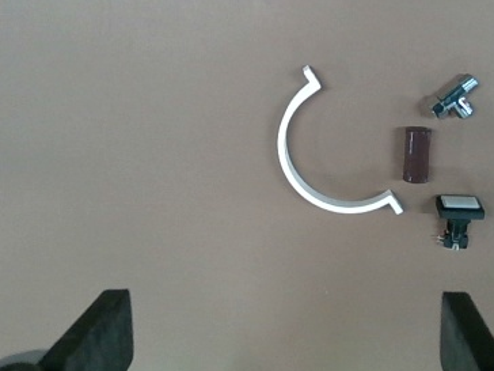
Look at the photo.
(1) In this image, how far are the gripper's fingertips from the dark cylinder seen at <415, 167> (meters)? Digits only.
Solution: 0.446
